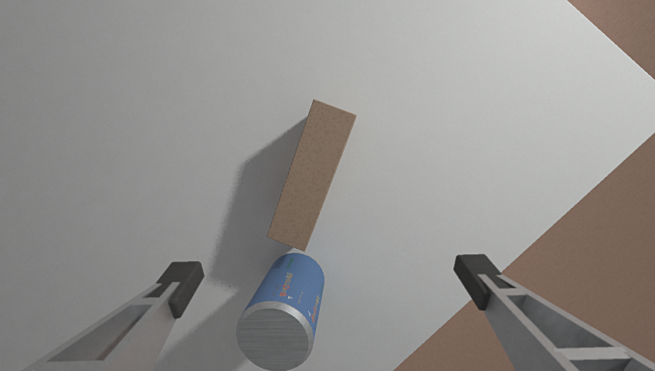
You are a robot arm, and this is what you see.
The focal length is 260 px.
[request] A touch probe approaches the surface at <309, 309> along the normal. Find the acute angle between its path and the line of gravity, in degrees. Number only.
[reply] 90
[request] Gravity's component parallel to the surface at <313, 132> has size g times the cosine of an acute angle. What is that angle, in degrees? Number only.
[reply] 90
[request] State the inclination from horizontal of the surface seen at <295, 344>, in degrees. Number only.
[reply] 0
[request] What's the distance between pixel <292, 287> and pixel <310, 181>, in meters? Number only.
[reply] 0.11
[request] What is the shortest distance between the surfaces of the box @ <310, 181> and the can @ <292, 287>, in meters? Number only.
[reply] 0.03
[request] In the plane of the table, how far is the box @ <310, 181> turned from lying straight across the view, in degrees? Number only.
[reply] 70
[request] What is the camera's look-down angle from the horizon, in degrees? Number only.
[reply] 78
